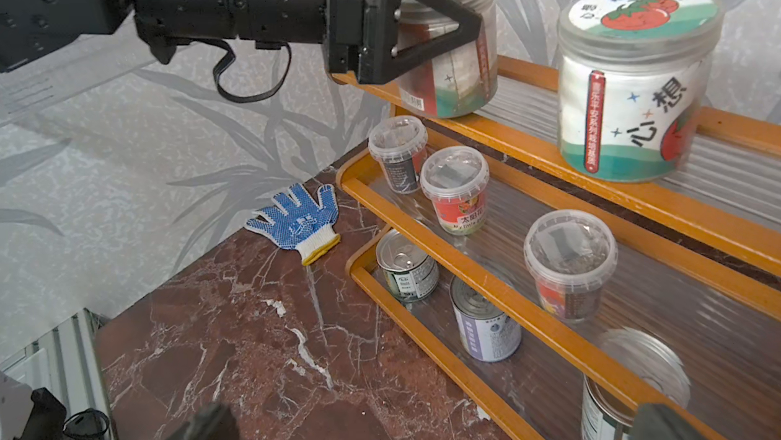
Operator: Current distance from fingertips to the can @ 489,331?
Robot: Roughly 370 mm.
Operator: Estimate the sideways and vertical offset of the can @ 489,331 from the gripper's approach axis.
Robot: Right by 58 mm / down by 246 mm.
